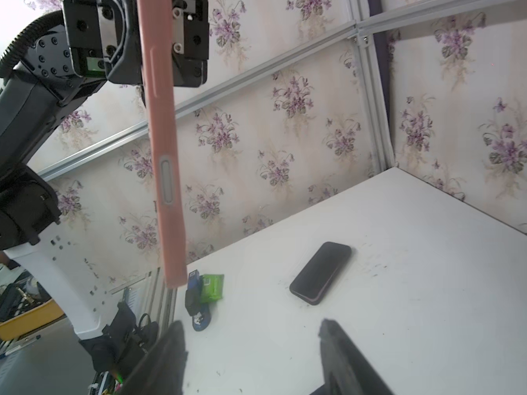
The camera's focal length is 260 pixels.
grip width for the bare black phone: 65 millimetres
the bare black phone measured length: 149 millimetres
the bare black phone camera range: 539 millimetres
